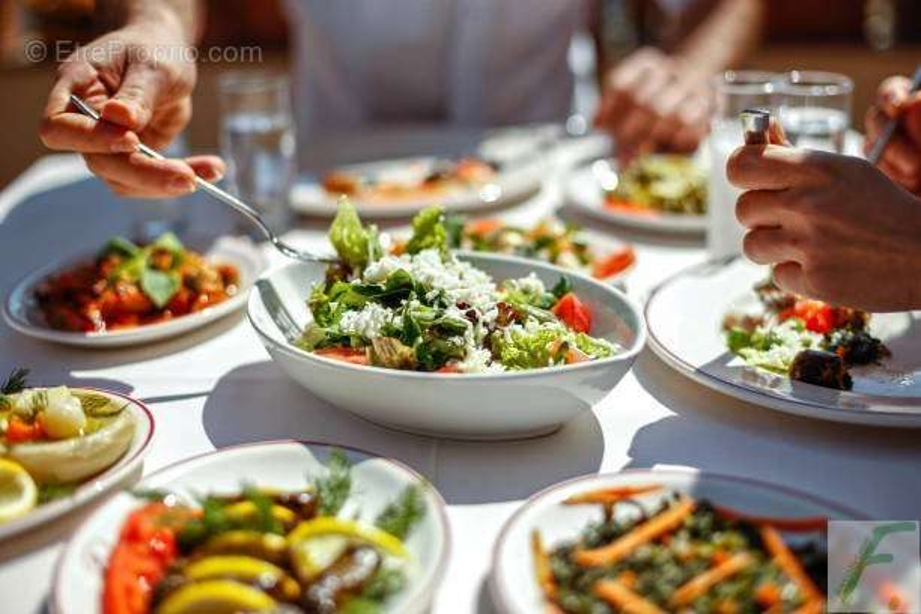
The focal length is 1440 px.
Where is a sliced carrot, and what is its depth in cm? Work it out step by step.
Location: (637, 536)
Edges: (581, 565), (694, 506)
Size in the image = sqrt((694 - 581)**2 + (565 - 506)**2) = 127 px
True size ~ 6.1 cm
Depth = focal length * true size / size in the image = 1440 * 6.1 / 127 = 69.2 cm
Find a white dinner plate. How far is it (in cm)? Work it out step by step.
Location: (414, 205)
Edges: (291, 199), (538, 184)
Size in the image = sqrt((538 - 291)**2 + (199 - 184)**2) = 247 px
True size ~ 21.0 cm
Depth = focal length * true size / size in the image = 1440 * 21.0 / 247 = 122.4 cm
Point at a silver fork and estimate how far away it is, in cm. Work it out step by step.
Location: (218, 196)
Edges: (71, 97), (330, 262)
Size in the image = sqrt((330 - 71)**2 + (262 - 97)**2) = 307 px
True size ~ 20.3 cm
Depth = focal length * true size / size in the image = 1440 * 20.3 / 307 = 95.2 cm
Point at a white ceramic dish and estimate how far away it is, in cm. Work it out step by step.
Location: (459, 392)
Edges: (273, 358), (625, 370)
Size in the image = sqrt((625 - 273)**2 + (370 - 358)**2) = 352 px
True size ~ 19.4 cm
Depth = focal length * true size / size in the image = 1440 * 19.4 / 352 = 79.4 cm
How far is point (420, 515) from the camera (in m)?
0.70
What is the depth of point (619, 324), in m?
0.87
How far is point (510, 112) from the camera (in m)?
1.61
